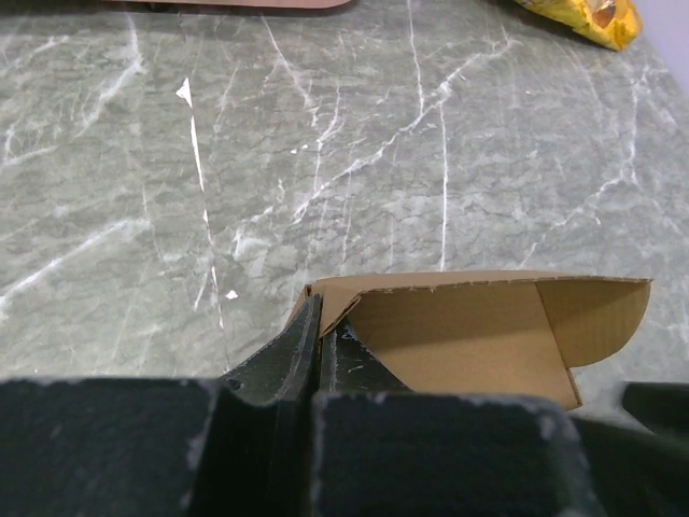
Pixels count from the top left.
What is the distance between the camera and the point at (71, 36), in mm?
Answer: About 300 mm
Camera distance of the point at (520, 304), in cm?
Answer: About 18.5 cm
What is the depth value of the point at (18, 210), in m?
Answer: About 0.241 m
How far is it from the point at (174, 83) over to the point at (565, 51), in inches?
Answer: About 17.3 in
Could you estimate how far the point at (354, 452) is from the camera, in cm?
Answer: About 3.1 cm
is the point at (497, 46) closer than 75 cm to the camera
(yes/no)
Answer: Yes
